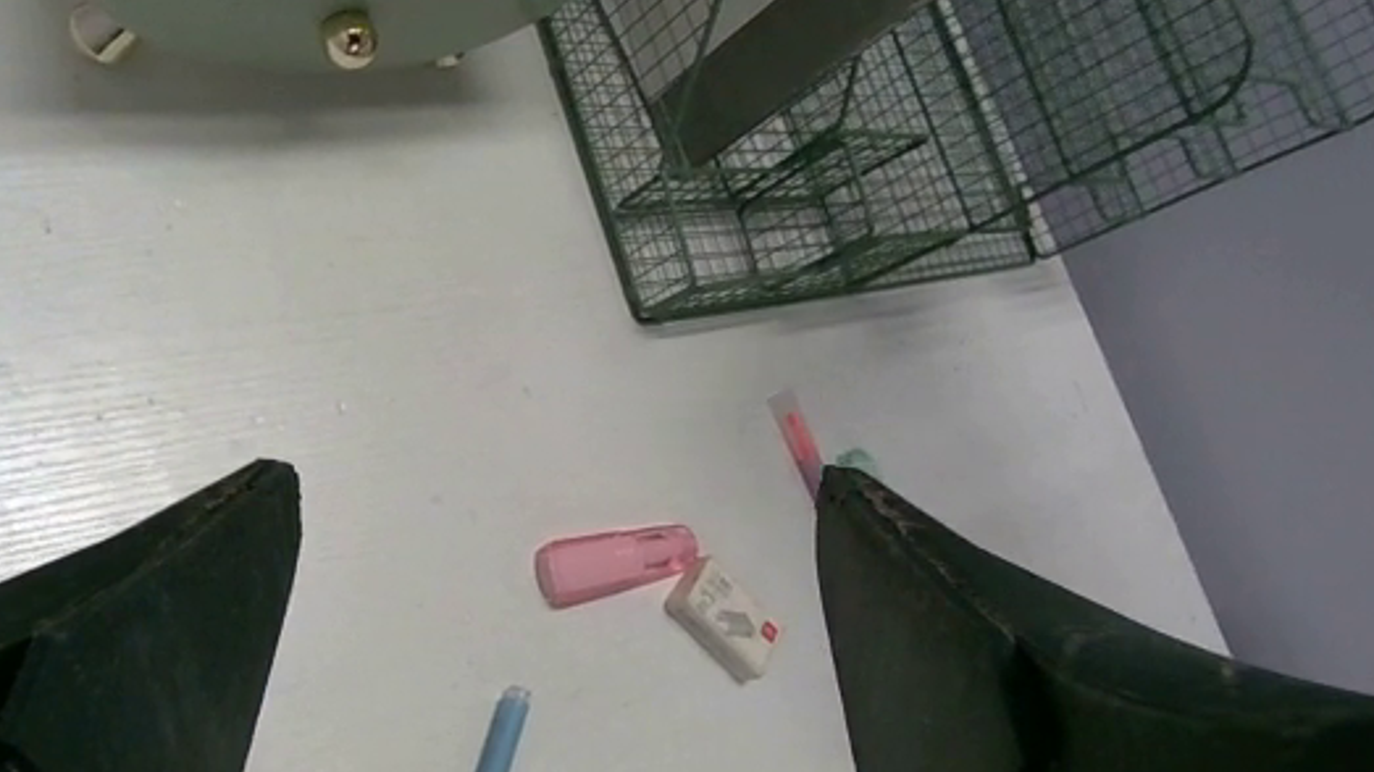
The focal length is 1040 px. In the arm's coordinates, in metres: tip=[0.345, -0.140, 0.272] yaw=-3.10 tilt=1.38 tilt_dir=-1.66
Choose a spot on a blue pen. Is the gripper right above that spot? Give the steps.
Blue pen: at (508, 726)
Going straight down, the gripper lands at: (140, 699)
Offset right in the image ≈ 0.138 m
Offset up in the image ≈ 0.001 m
Image right, in the arm's axes = (cos(yaw), sin(yaw)) = (cos(-3.10), sin(-3.10)) = (-0.999, -0.042)
Image up, in the arm's axes = (-sin(yaw), cos(yaw)) = (0.042, -0.999)
Move = offset right · image right + offset up · image up = 0.138 · (-0.999, -0.042) + 0.001 · (0.042, -0.999) = (-0.138, -0.007) m
Target = tip + move = (0.345, -0.140) + (-0.138, -0.007) = (0.207, -0.147) m
Distance to move = √((-0.138)² + (-0.007)²) = 0.138 m
Lined up (within 0.02 m)? 0.138 ≥ 0.02, so no
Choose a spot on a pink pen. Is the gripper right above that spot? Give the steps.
Pink pen: at (589, 568)
Going straight down, the gripper lands at: (140, 699)
Offset right in the image ≈ 0.172 m
Offset up in the image ≈ 0.069 m
Image right, in the arm's axes = (cos(yaw), sin(yaw)) = (cos(-3.10), sin(-3.10)) = (-0.999, -0.042)
Image up, in the arm's axes = (-sin(yaw), cos(yaw)) = (0.042, -0.999)
Move = offset right · image right + offset up · image up = 0.172 · (-0.999, -0.042) + 0.069 · (0.042, -0.999) = (-0.169, -0.076) m
Target = tip + move = (0.345, -0.140) + (-0.169, -0.076) = (0.176, -0.216) m
Distance to move = √((-0.169)² + (-0.076)²) = 0.185 m
Lined up (within 0.02 m)? 0.185 ≥ 0.02, so no
